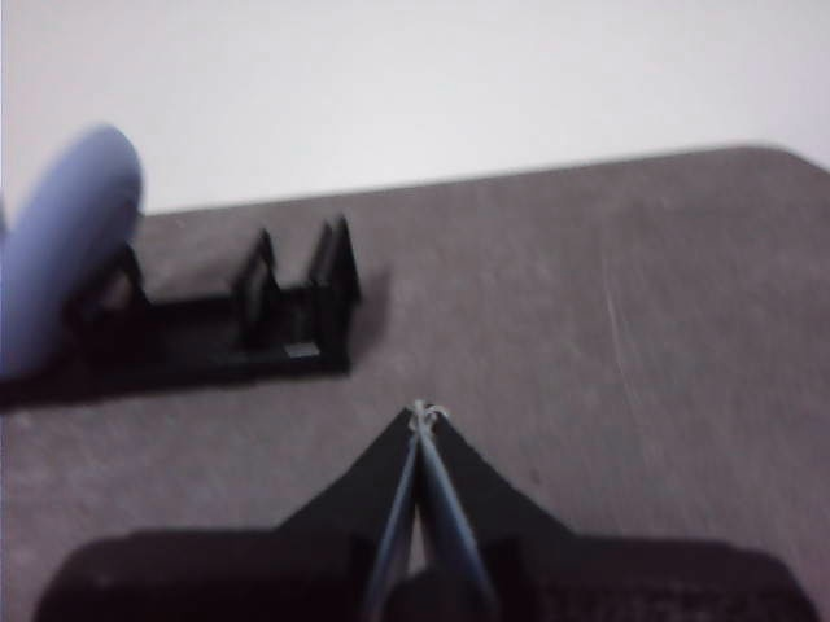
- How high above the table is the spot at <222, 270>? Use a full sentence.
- The spot at <222, 270> is 0.000 metres above the table.
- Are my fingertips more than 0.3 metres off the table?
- no
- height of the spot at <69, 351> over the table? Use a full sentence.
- Relative to the table, the height of the spot at <69, 351> is 0.040 metres.
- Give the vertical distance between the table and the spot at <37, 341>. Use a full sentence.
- Measured up from the table, the spot at <37, 341> is at 0.060 metres.
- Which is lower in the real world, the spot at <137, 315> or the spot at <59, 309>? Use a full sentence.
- Of the spot at <137, 315> and the spot at <59, 309>, the spot at <137, 315> is lower.
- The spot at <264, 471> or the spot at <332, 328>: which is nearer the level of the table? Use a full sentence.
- The one that's lower is the spot at <264, 471>.
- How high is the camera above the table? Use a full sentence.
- The lens's height over the table is 0.237 metres.
